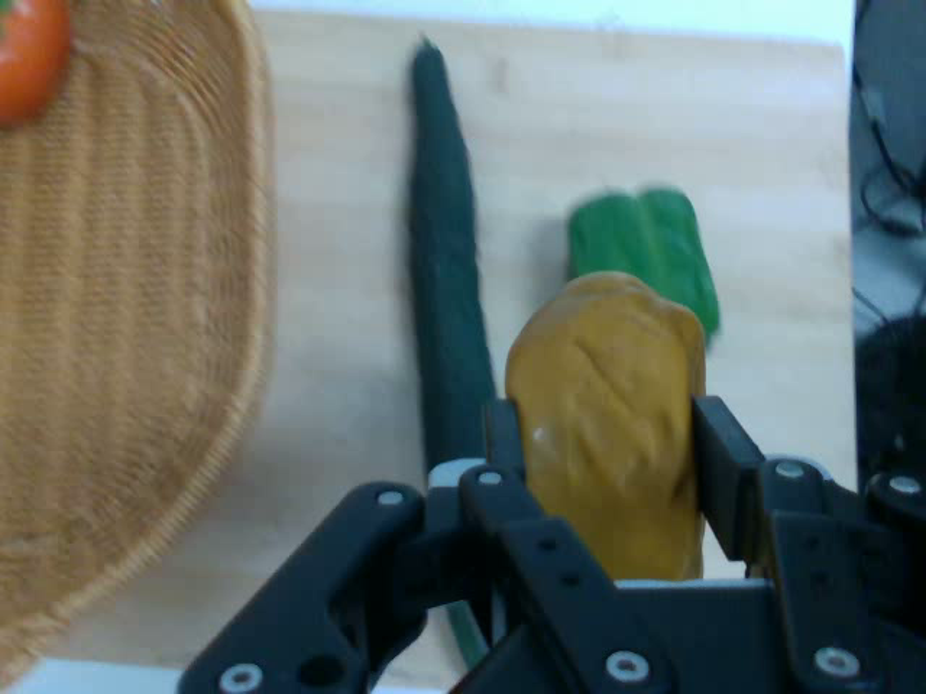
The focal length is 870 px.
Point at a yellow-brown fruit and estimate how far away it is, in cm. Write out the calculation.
Position in the image: (615, 412)
Edge pixels: (520, 426), (690, 426)
Size in the image = 690 − 520 = 170 px
Physical size ≈ 3.7 cm
Depth = focal length × physical size / size in the image = 870 × 3.7 / 170 = 18.9 cm
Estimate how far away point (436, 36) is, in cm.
48.8
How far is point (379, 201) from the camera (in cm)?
45.9
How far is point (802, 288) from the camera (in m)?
0.445
